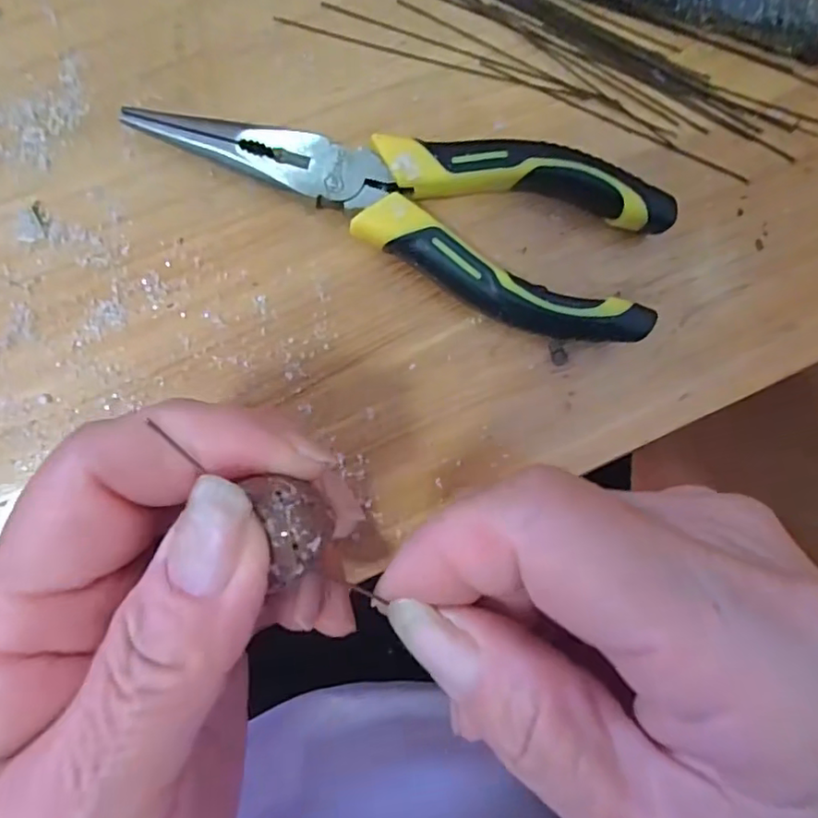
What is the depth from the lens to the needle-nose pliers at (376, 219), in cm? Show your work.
Edge pixels: (120, 116), (654, 325)
Real span across the line of sight ≈ 17.2 cm
Span in the image = √((654 - 120)² + (325 - 116)²) = 573 px
Focal length ≈ 580 px
Depth = focal length · real span / span in the image = 580 · 17.2 / 573 = 17.4 cm
